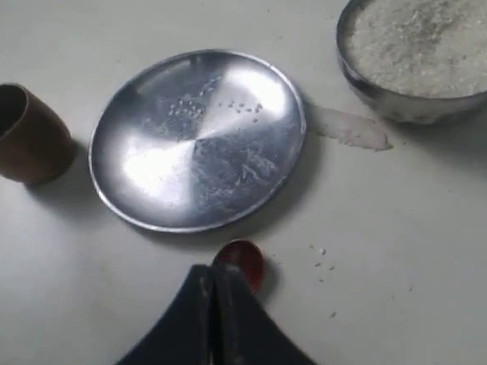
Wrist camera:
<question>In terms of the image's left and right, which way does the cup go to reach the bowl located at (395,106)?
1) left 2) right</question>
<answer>2)</answer>
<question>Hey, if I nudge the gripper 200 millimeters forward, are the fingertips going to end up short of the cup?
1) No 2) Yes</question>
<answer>2)</answer>
